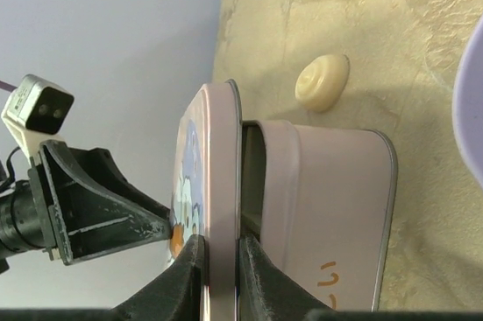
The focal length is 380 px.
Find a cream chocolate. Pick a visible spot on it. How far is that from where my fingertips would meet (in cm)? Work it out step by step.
Where the fingertips would meet: pixel (224, 242), depth ≈ 15.0 cm
Cream chocolate: pixel (323, 80), depth ≈ 19.6 cm
Ahead = object depth - fingertip depth = 19.6 - 15.0 = 4.6 cm
Right of the fingertips ≈ 5.0 cm
Down from the fingertips ≈ -7.9 cm
Total distance = √(ahead² + right² + down²) = √(4.6² + 5.0² + (-7.9)²) = 10.4 cm
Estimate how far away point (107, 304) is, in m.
0.608
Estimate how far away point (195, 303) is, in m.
0.090
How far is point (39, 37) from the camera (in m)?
0.455
